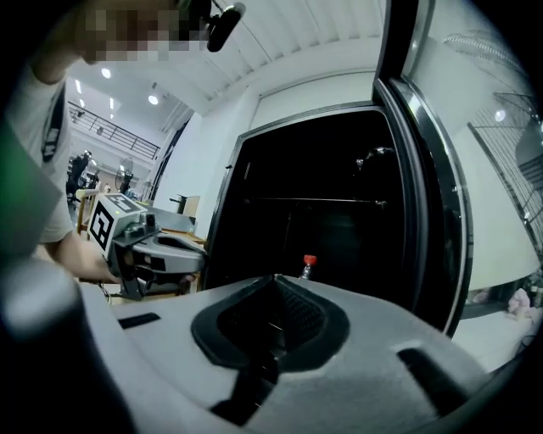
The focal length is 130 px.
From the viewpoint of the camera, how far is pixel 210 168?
1110 mm

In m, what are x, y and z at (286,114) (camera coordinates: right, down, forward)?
(0.120, -1.071, 1.112)

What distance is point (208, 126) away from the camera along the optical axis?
151.6 cm

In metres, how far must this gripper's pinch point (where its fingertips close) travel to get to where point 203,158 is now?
1.583

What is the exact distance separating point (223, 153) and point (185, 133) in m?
2.043

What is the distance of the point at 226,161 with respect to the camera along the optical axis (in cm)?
116.5

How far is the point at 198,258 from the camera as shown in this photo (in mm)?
163

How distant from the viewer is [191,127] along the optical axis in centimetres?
200.6

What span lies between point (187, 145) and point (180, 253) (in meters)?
2.451

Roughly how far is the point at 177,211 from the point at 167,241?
44.51 inches

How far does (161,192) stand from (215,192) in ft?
5.276

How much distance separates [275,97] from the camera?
1290 mm

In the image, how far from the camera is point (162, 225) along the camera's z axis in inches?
29.11

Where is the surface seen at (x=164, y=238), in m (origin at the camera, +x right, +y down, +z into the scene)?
(-0.184, 0.036, 0.173)

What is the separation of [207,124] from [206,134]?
0.337m

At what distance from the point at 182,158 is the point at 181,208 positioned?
1184 millimetres

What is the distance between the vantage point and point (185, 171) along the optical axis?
4.694 ft

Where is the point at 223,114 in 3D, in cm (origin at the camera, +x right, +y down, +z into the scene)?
(-69.8, -140.9, 139.7)

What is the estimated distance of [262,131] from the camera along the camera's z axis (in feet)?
0.895
